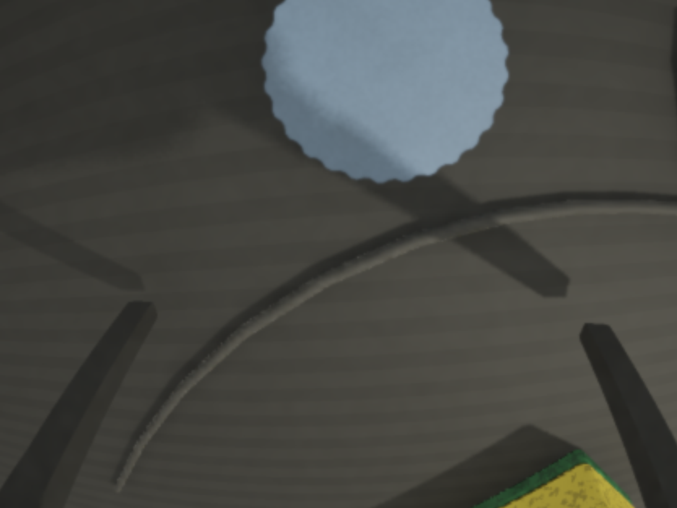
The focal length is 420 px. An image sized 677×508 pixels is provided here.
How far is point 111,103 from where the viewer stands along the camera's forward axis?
8.5 cm

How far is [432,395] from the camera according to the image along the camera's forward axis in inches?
4.59

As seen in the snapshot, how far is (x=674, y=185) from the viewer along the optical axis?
84 millimetres

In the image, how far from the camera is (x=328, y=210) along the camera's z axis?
9.4 cm

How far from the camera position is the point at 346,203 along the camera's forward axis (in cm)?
9.3

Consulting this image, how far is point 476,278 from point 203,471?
0.122 metres

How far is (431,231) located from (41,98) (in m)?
0.103

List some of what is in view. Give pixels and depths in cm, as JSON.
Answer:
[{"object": "cap", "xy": [385, 64], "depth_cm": 5.8}]

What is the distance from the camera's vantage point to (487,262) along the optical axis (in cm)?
9.7

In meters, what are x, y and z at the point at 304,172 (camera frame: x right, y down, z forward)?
(-0.007, -0.018, 0.091)

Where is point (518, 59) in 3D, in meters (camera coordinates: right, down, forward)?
(0.037, -0.041, 0.076)

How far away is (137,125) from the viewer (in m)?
0.087

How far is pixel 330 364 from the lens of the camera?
0.113m
